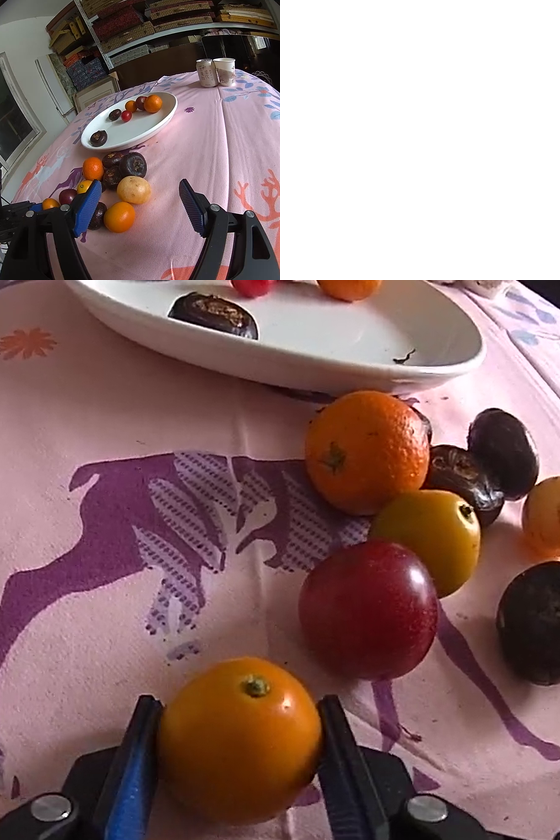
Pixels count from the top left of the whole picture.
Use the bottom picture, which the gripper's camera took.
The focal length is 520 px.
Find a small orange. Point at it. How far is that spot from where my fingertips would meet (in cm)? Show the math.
Where the fingertips would meet: pixel (235, 718), depth ≈ 13.1 cm
Small orange: pixel (240, 743), depth ≈ 9.5 cm
Forward = object depth - fingertip depth = 9.5 - 13.1 = -3.6 cm
Right of the fingertips ≈ 0.1 cm
Down from the fingertips ≈ -0.5 cm
Total distance = √(forward² + right² + down²) = √((-3.6)² + 0.1² + (-0.5)²) = 3.6 cm
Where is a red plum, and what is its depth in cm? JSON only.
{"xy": [368, 611], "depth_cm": 12.7}
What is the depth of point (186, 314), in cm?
20.4
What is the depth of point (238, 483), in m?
0.19
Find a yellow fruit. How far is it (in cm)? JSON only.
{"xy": [430, 540], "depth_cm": 15.1}
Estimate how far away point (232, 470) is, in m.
0.19
